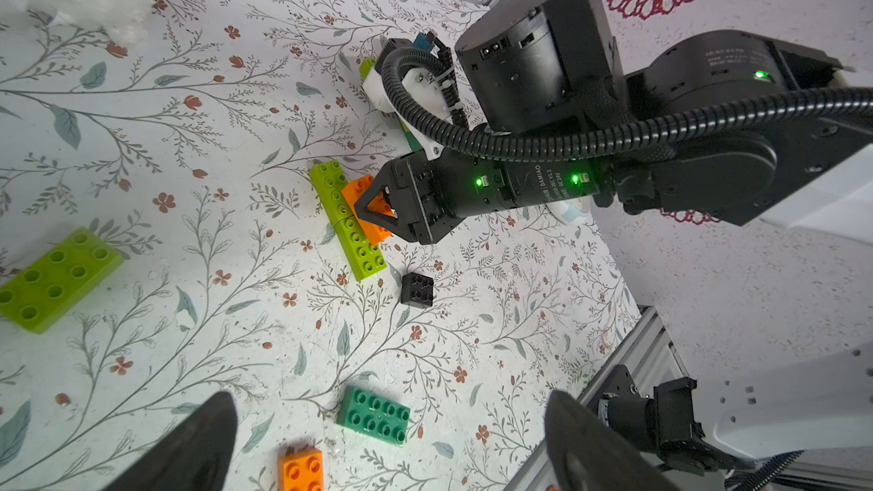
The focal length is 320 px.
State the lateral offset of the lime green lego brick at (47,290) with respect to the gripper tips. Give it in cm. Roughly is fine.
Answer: Left by 23 centimetres
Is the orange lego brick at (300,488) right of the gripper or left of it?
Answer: Left
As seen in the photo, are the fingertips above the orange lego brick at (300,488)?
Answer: Yes
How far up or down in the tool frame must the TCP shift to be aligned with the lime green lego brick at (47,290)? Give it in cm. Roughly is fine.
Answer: Down by 5 centimetres
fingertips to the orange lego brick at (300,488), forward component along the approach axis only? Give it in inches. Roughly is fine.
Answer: 3 inches
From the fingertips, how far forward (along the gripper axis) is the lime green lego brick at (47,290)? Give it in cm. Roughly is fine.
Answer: 11 centimetres
